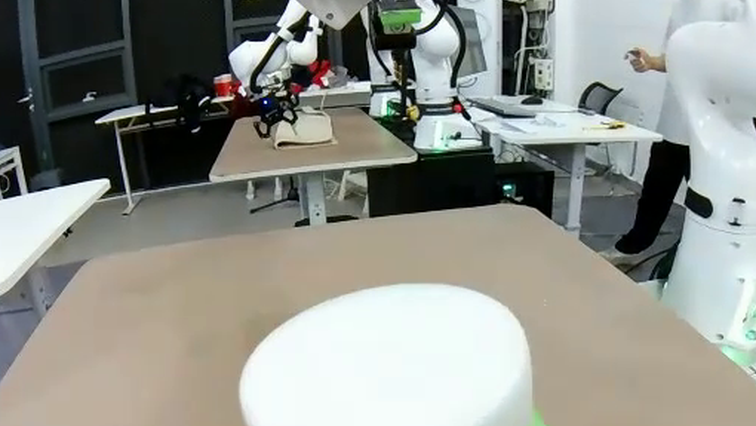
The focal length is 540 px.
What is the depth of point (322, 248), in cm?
59.4
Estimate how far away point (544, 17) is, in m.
4.375
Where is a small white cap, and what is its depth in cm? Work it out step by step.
Position in the image: (387, 398)
Endpoints: (247, 424), (530, 383)
Span in the image = √((530 - 247)² + (424 - 383)²) = 286 px
Real span ≈ 5.8 cm
Distance from the camera = focal length × real span / span in the image = 540 × 5.8 / 286 = 11.0 cm
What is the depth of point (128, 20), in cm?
336.8
